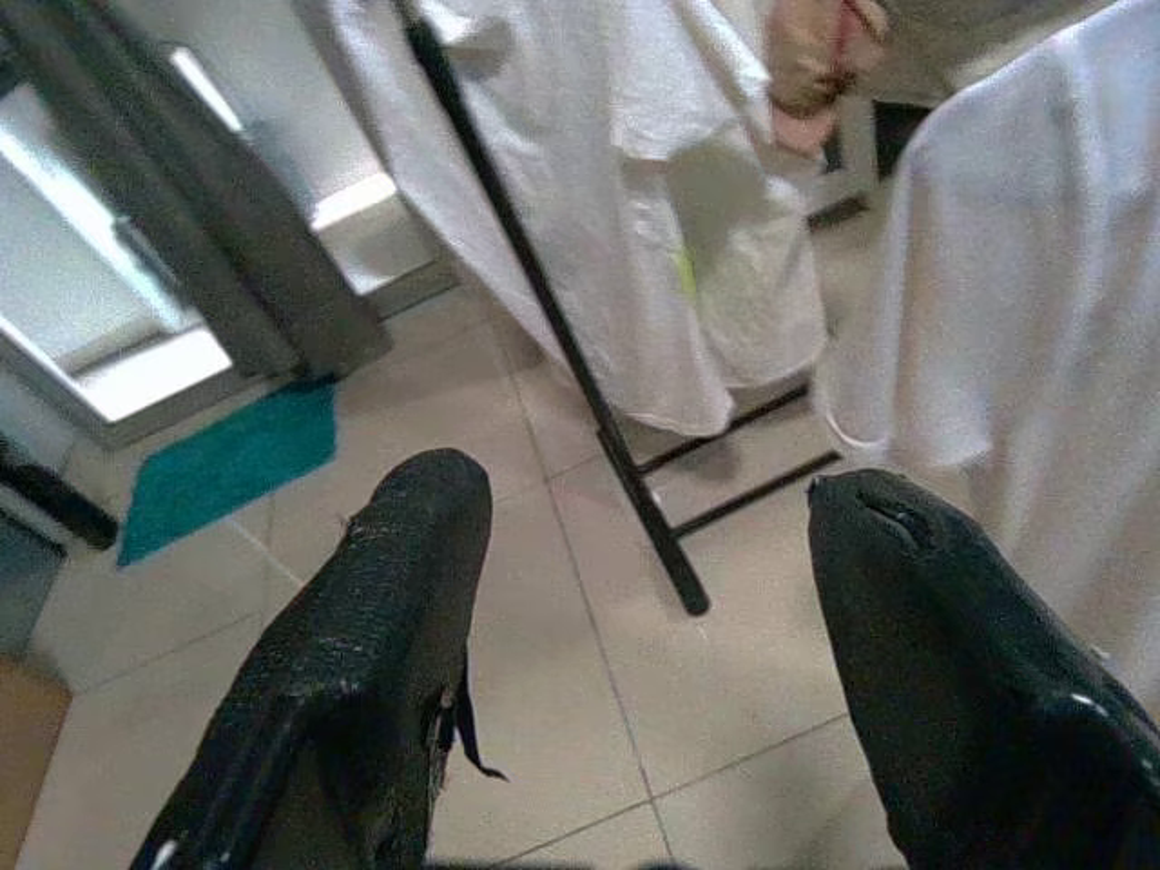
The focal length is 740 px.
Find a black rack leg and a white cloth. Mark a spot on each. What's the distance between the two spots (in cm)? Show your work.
Black rack leg: at (686, 584), depth ≈ 97.3 cm
White cloth: at (1001, 354), depth ≈ 29.1 cm
Gap across the image ≈ 23.7 cm
Depth gap = 97.3 − 29.1 = 68.2 cm
Straight-line distance = √(gap across the image² + depth gap²) = √(23.7² + 68.2²) = 72.2 cm
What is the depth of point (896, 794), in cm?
7.9
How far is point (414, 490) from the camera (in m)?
0.086
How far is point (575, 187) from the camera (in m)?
0.710
